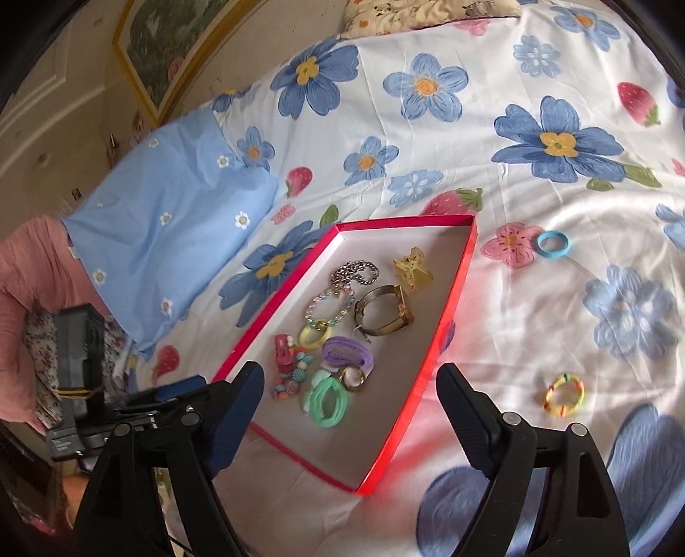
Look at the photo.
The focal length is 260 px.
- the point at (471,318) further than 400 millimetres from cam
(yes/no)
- no
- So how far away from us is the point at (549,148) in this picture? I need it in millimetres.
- about 324 millimetres
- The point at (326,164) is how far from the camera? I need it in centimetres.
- about 63.8 centimetres
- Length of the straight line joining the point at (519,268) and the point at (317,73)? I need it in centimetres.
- about 61.7 centimetres
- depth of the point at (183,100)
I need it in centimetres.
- about 93.7 centimetres
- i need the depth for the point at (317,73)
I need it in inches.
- about 18.6 inches
